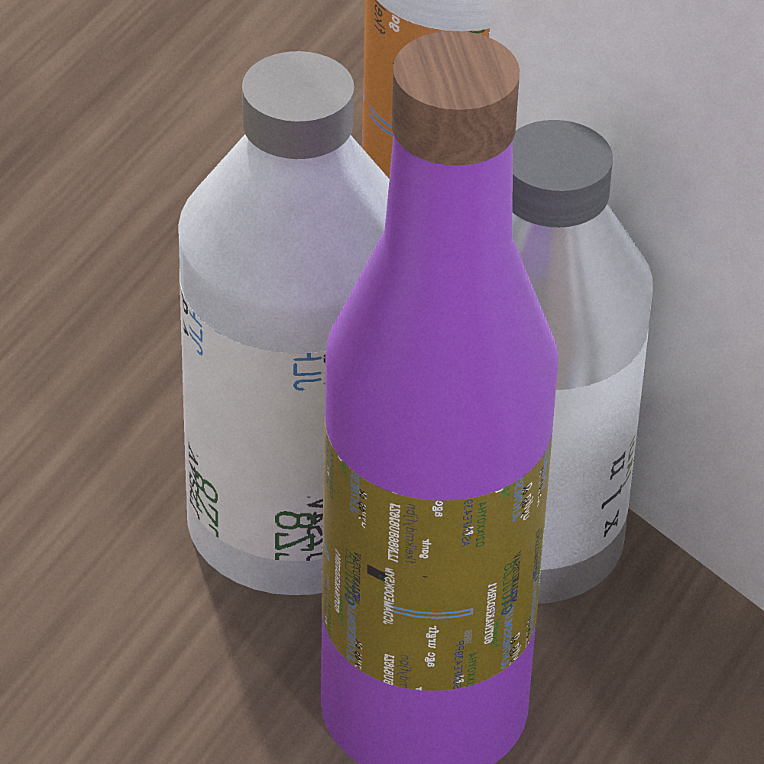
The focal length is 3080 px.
the point at (553,364) camera distance	79cm
viewer distance to the bottle at pixel (271,318)	84cm
the point at (424,647) depth value	83cm
direct distance the bottle at pixel (271,318)–the point at (249,383)	3cm
depth reading for the point at (208,482)	90cm
the point at (249,383) distance from viewpoint	86cm
